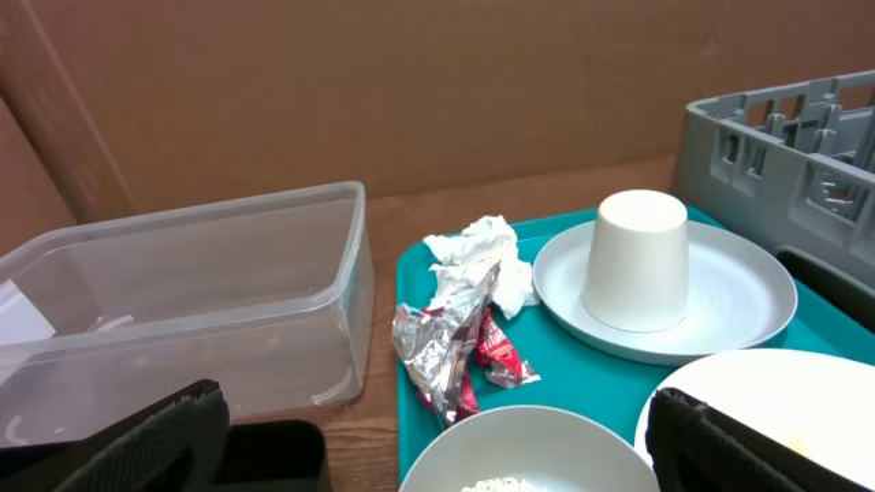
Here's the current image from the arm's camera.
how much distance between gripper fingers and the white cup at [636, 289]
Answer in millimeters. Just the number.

252

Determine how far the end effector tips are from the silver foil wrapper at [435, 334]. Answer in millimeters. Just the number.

198

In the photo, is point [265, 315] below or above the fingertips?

above

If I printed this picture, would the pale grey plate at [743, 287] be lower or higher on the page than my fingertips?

higher

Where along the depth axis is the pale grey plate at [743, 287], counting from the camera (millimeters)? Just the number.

347

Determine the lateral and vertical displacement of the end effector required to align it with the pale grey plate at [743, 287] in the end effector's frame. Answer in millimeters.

right by 240 / down by 109

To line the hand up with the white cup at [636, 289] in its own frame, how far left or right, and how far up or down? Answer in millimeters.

right by 137 / down by 88

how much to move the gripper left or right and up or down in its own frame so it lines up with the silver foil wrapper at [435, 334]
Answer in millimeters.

left by 2 / down by 107

